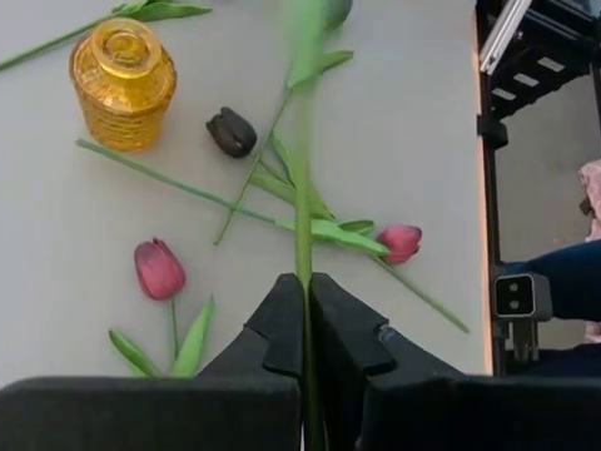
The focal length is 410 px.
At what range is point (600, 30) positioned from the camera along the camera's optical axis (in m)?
0.675

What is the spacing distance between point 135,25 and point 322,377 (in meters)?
0.269

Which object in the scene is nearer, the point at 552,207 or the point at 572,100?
the point at 552,207

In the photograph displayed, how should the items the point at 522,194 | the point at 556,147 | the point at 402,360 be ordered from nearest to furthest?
the point at 402,360
the point at 522,194
the point at 556,147

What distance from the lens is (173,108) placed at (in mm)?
362

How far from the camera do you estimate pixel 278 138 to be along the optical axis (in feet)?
1.303

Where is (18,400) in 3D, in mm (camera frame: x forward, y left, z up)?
(32, 24, -15)

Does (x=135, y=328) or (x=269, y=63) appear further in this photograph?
(x=269, y=63)

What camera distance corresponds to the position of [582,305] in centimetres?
87.0

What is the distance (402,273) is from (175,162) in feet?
0.805

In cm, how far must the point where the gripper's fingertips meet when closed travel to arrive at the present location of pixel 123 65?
22.3

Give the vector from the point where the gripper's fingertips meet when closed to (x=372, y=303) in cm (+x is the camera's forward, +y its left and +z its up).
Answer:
(28.4, -6.7, -5.5)

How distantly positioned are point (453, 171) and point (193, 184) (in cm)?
30.6

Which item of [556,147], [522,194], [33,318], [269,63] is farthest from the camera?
[556,147]

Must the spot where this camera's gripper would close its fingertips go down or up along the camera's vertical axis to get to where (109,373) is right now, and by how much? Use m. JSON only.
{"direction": "down", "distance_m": 0.089}

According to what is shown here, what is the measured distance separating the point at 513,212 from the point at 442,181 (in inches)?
61.33

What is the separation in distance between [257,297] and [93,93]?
20.1 centimetres

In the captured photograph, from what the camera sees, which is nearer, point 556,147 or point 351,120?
point 351,120

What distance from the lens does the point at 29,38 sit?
323mm

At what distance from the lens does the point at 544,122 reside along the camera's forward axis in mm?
2115

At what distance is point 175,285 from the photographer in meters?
0.299

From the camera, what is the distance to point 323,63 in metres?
0.444

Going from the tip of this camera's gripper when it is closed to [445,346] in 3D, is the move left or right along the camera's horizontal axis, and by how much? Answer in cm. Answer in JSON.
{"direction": "right", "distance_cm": 14.3}

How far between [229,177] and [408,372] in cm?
32.3

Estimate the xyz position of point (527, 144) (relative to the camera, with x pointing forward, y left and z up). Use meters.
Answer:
(2.007, -1.070, 0.382)

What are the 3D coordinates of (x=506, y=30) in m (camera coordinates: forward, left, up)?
(0.556, -0.269, 0.256)

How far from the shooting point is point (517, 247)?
5.867ft
